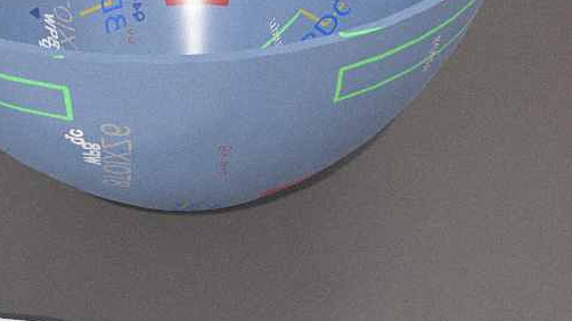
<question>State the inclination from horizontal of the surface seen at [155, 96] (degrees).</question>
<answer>85 degrees</answer>
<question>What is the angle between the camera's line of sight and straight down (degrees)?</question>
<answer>48 degrees</answer>
